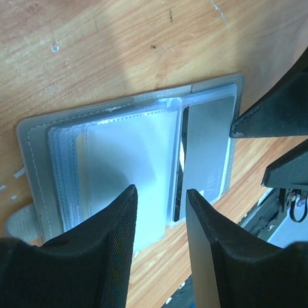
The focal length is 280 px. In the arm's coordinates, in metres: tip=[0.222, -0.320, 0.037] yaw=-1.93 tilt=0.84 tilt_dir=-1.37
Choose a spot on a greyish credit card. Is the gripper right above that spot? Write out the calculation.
Greyish credit card: at (206, 154)
Where the gripper would land: (136, 175)
Offset right in the image ≈ 0.063 m
Offset up in the image ≈ -0.006 m (measured in the arm's xy plane; from this camera angle, the point appears above the landing spot)
Image right, in the arm's axes = (cos(yaw), sin(yaw)) = (cos(-1.93), sin(-1.93)) = (-0.352, -0.936)
Image up, in the arm's axes = (-sin(yaw), cos(yaw)) = (0.936, -0.352)
Move = offset right · image right + offset up · image up = 0.063 · (-0.352, -0.936) + (-0.006) · (0.936, -0.352) = (-0.028, -0.057) m
Target = tip + move = (0.222, -0.320) + (-0.028, -0.057) = (0.194, -0.377) m
Distance to move = √((-0.028)² + (-0.057)²) = 0.064 m
Lined up (within 0.02 m)? 0.064 ≥ 0.02, so no
